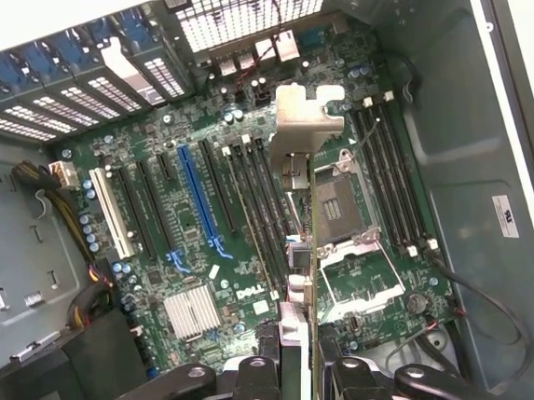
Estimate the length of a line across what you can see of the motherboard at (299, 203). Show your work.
Actual span ≈ 30.2 cm
Edge pixels: (113, 269), (413, 163)
Span in pixels = √((413 - 113)² + (269 - 163)²) = 318 px
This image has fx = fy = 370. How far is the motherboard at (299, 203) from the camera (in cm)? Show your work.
Distance from the camera = focal length · actual span / span in pixels = 370 · 30.2 / 318 = 35.1 cm
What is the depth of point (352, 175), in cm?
34.9
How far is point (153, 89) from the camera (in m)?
0.297
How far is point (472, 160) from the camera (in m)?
0.266
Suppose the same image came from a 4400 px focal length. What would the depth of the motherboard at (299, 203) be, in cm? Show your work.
Distance from the camera = focal length · actual span / span in pixels = 4400 · 30.2 / 318 = 417.9 cm
